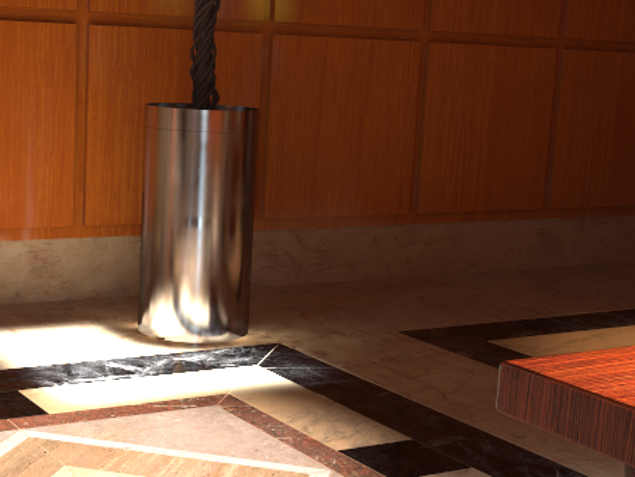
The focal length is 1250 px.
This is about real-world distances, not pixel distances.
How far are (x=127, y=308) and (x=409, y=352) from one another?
1.11m

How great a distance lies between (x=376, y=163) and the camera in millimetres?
5423

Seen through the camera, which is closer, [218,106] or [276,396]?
[276,396]

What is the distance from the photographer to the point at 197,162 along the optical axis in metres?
4.11

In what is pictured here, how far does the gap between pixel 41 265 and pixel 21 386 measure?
3.84 ft

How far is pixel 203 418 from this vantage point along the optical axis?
132 inches

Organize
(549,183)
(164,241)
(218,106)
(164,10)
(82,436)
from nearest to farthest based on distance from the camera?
(82,436), (164,241), (218,106), (164,10), (549,183)

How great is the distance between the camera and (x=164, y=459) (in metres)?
3.02

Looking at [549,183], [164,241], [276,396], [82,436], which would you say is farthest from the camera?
[549,183]

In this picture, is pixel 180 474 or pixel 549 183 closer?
pixel 180 474

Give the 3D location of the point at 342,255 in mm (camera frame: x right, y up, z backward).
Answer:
(108, -74, -5447)

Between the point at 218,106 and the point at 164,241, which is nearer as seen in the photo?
the point at 164,241

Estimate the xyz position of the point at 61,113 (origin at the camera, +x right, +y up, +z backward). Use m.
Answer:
(-0.95, 0.46, -4.58)

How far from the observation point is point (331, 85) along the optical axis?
17.1 feet

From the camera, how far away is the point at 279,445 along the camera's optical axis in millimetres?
3184

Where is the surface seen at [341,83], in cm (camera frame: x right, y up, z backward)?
(10, 65, -525)

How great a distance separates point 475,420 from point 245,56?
2.04 meters

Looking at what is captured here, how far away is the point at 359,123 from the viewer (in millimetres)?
5338

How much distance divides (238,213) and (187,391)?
803mm

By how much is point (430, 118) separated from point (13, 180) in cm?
194

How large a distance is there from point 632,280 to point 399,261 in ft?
3.74

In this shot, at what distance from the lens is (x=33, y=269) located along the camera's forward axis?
4.65 meters

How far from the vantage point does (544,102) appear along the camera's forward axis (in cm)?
590
